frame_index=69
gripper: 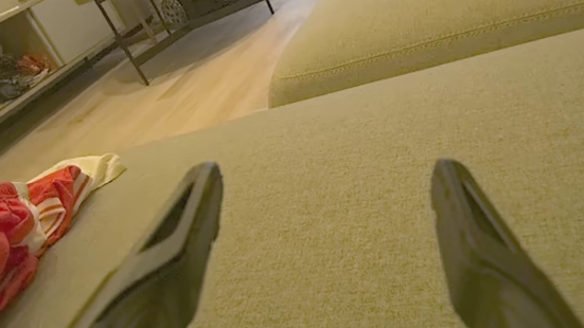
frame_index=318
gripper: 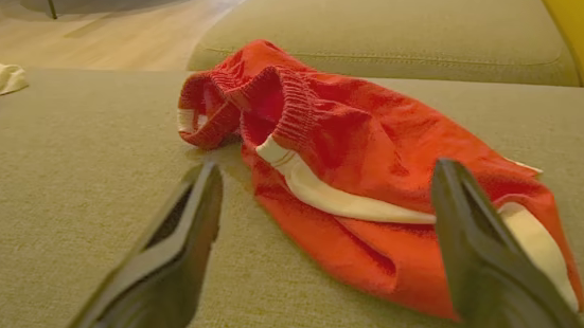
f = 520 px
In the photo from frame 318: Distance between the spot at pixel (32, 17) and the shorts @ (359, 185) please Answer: My estimate is 241.0 centimetres.
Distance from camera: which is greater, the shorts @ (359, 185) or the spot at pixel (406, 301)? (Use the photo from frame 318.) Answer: The shorts @ (359, 185), it's more distant.
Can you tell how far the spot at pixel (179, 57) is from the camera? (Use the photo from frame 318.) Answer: Estimated at 176.5 centimetres.
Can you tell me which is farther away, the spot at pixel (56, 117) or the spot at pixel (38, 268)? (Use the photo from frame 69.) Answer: It's the spot at pixel (56, 117).
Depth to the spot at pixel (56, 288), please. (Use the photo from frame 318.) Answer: I'd say 29.5 centimetres.
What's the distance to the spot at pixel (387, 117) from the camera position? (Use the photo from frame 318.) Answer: It's 31.3 centimetres away.
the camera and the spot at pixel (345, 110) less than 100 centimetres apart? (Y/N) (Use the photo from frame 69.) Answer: Y.
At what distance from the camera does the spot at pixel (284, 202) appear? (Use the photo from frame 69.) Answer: Approximately 37.4 centimetres.
